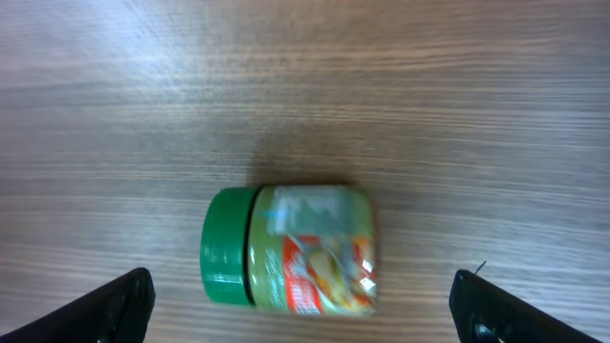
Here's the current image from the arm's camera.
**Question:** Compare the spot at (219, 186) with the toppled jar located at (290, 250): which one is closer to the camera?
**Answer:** The toppled jar located at (290, 250)

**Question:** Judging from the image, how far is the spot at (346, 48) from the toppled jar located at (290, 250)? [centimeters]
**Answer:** 11.0 centimeters

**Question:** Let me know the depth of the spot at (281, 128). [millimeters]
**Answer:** 187 millimeters

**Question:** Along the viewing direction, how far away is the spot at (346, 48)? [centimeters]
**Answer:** 16.8 centimeters

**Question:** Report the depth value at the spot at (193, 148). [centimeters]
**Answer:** 19.9 centimeters

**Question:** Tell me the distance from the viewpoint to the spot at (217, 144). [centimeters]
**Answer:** 19.6 centimeters

